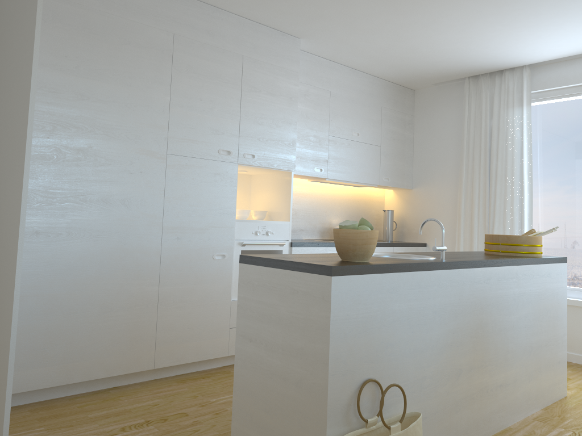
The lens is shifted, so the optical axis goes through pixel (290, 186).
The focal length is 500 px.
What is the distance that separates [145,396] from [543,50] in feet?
13.7

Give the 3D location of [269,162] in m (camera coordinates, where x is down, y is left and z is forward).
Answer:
(-0.20, 0.18, 4.07)

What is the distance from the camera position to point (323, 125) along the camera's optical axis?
4791 millimetres

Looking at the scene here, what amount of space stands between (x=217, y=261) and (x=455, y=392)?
188 cm

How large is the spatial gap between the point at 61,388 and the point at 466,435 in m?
2.34

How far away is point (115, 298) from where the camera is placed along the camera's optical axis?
319 centimetres

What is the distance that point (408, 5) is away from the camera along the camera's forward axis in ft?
11.8

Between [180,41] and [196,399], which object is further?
[180,41]

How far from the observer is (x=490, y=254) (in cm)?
343

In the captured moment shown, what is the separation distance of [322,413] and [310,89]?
329cm

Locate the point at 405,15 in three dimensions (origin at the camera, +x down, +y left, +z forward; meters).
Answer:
(-1.29, -0.86, 3.78)

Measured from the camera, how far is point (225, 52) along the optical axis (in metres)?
3.82

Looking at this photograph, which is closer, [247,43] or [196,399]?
[196,399]

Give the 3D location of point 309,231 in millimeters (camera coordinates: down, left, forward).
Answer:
(470, -190, 5174)

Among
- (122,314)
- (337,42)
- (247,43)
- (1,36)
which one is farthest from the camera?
(337,42)

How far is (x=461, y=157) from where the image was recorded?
5.25 m

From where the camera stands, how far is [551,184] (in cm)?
471

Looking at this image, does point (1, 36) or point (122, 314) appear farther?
point (122, 314)

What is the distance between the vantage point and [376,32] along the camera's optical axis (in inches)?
163

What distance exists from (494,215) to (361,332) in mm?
3321

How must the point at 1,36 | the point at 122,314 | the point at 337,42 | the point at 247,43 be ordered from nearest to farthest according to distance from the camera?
1. the point at 1,36
2. the point at 122,314
3. the point at 247,43
4. the point at 337,42

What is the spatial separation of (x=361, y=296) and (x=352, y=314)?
0.09 meters

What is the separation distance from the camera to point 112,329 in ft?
10.4
